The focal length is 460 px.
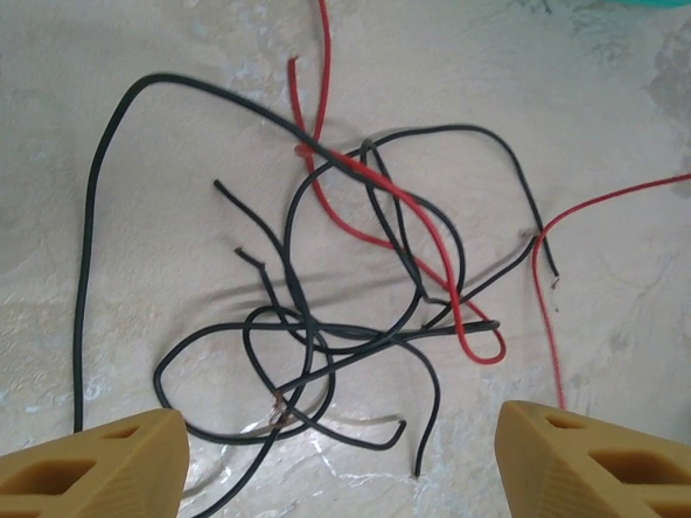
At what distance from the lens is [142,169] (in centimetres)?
19.3

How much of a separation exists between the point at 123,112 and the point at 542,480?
0.644 feet

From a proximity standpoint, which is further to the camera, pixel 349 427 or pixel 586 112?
pixel 586 112

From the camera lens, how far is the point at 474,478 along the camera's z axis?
28.0 cm

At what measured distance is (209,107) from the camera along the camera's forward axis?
207 mm

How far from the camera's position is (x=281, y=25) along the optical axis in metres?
0.225

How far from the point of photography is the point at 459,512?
0.897 ft

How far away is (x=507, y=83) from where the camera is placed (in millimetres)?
302

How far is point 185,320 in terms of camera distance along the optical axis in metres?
0.200

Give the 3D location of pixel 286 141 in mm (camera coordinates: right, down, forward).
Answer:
(-29, -58, 225)

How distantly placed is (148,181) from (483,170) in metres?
0.199

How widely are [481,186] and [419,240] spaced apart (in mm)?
61

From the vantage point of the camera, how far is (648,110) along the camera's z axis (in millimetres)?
383

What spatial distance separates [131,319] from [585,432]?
173mm

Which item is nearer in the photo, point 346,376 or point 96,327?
point 96,327

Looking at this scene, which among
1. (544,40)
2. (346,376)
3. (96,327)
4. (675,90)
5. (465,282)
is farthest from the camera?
(675,90)

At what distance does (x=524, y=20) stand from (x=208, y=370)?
303mm

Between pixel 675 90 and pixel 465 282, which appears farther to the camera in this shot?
pixel 675 90

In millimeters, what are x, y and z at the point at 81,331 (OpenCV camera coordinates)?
(-106, 29, 179)

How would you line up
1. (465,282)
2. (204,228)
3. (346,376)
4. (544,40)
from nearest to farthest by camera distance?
1. (204,228)
2. (346,376)
3. (465,282)
4. (544,40)

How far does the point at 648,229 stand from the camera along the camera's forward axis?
37.8 cm

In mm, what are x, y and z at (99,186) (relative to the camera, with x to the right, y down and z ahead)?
(-102, -30, 185)
